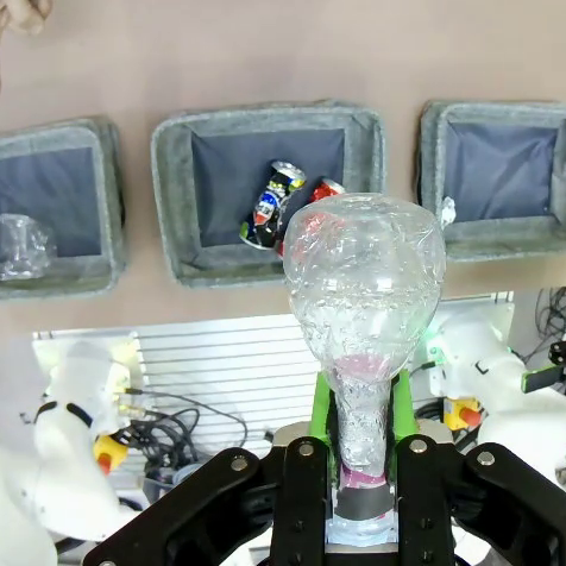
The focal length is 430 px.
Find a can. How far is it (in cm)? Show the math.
Position in the image: (259, 230)
Edges: (253, 245), (293, 164)
Apparent size = sqrt((293 - 253)^2 + (245 - 164)^2) = 90 px
Real size ≈ 11.9 cm
Distance from the camera = focal length * real size / apparent size = 430 * 11.9 / 90 = 56.9 cm
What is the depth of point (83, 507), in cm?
49.6
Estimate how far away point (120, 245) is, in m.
0.519
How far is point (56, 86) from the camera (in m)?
0.456
